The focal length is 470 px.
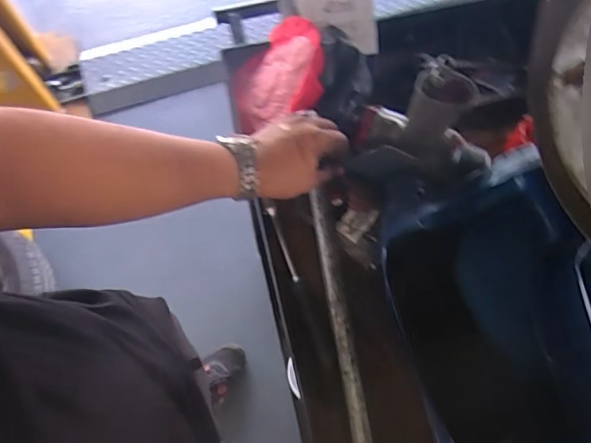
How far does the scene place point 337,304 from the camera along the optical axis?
52.8 cm

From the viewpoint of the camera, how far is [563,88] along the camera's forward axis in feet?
0.877

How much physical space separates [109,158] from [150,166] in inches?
1.36

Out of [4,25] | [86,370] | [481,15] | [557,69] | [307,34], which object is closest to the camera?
[557,69]

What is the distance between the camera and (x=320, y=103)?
578mm

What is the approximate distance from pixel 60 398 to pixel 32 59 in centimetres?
158.9

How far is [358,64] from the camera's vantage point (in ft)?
1.876

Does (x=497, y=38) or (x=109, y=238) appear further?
(x=109, y=238)

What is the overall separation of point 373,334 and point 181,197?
0.279m

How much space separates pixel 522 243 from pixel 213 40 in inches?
53.38

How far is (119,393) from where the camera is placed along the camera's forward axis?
32.6 centimetres

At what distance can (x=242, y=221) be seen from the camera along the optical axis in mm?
1606

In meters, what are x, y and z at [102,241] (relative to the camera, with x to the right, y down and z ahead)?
(-0.634, 0.064, 1.528)

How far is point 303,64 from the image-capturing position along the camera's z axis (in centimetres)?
57.1

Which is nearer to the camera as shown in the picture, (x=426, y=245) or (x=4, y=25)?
(x=426, y=245)

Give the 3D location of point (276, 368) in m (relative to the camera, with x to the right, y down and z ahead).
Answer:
(-0.050, 0.390, 1.232)

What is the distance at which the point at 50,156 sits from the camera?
0.372 m

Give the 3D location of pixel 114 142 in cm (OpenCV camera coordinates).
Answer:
(-15.2, -6.6, 39.5)

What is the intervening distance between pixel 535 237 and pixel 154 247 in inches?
49.21

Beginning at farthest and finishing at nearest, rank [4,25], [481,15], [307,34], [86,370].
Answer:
[4,25], [481,15], [307,34], [86,370]

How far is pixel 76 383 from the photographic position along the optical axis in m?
0.297

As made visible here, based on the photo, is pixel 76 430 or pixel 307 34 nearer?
pixel 76 430

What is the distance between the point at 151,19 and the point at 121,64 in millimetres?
223
